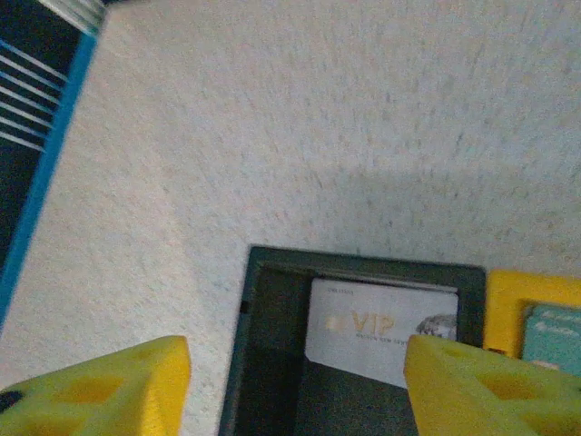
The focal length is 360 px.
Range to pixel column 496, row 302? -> 143 mm
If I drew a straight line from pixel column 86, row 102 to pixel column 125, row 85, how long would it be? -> 76 mm
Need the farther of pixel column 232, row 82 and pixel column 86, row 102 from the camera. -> Pixel column 86, row 102
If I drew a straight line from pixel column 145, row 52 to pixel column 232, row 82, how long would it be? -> 162 mm
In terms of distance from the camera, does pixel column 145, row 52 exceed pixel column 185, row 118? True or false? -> True
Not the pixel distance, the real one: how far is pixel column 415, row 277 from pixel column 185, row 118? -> 301 mm
